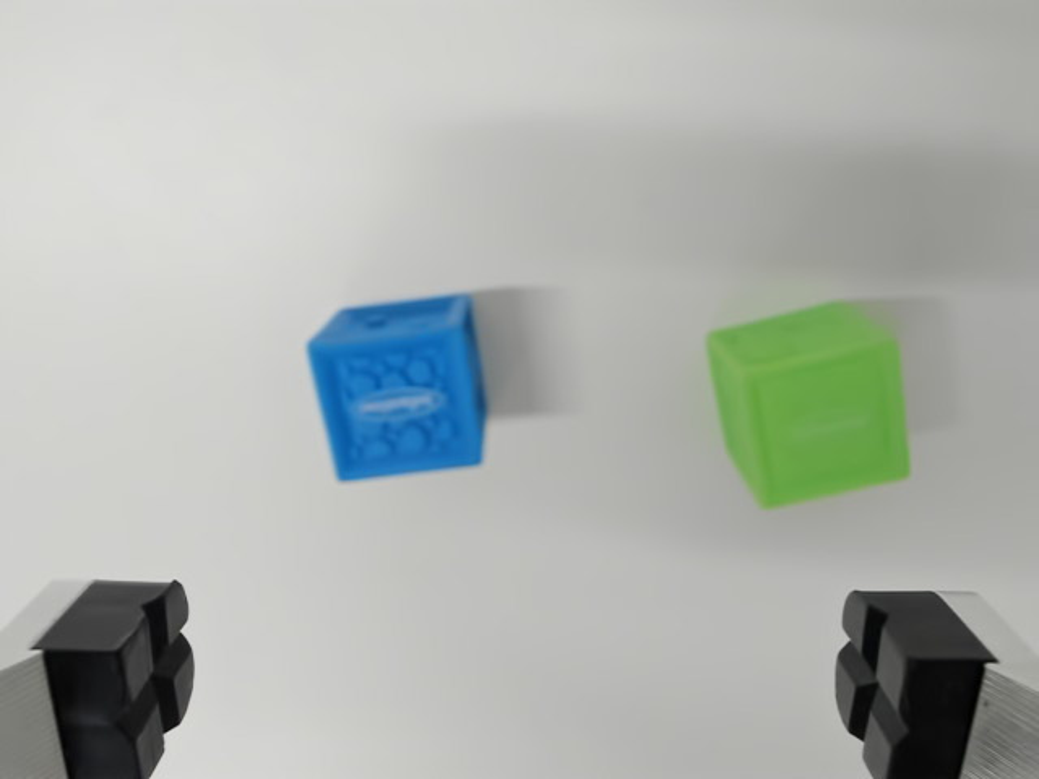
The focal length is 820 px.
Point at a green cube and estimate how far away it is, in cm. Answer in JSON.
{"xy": [806, 380], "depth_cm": 28.5}
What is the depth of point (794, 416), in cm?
28.9
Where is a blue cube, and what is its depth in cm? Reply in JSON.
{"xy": [398, 380], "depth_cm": 28.9}
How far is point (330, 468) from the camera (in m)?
0.354
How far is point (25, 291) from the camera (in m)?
0.331
